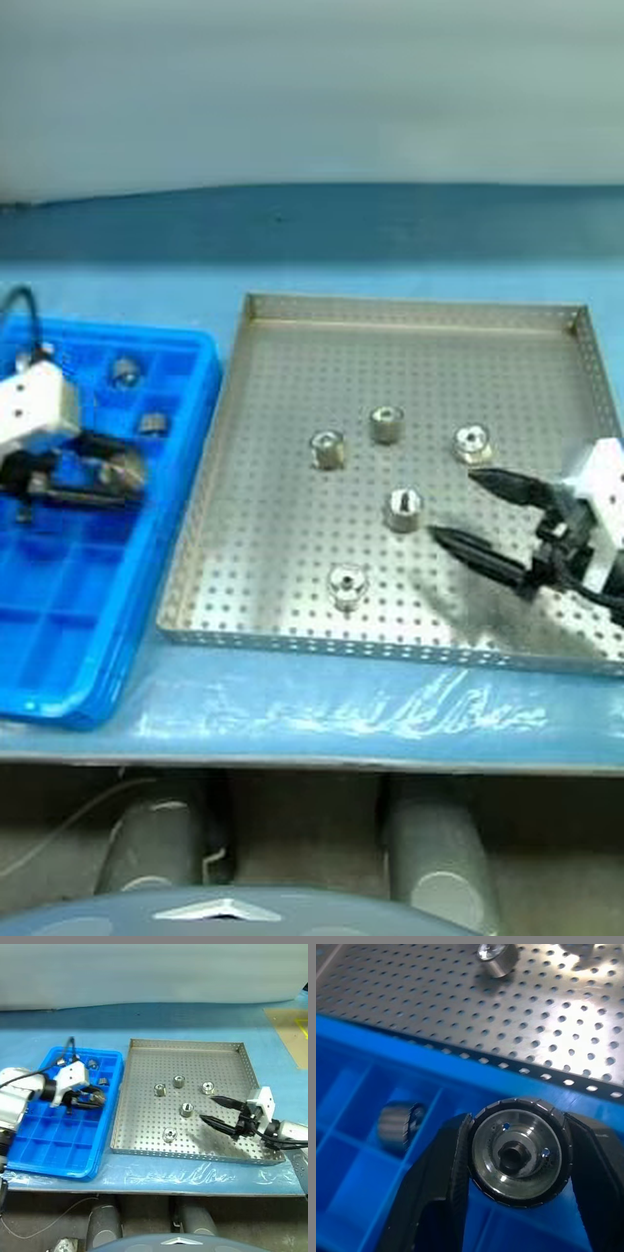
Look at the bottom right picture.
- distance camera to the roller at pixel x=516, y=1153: 3.4 inches.
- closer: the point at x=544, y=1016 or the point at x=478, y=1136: The point at x=478, y=1136.
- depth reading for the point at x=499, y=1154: 3.5 inches.
